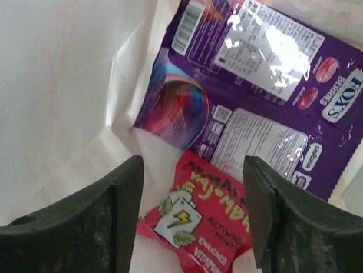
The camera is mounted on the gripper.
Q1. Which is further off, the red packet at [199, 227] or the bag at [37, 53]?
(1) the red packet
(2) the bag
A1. (2) the bag

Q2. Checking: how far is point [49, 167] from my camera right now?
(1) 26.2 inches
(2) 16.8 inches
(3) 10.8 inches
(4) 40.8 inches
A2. (3) 10.8 inches

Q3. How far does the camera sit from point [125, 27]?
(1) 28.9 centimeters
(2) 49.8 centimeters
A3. (1) 28.9 centimeters

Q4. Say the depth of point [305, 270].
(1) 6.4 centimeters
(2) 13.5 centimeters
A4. (1) 6.4 centimeters

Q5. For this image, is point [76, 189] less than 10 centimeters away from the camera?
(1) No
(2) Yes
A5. (1) No

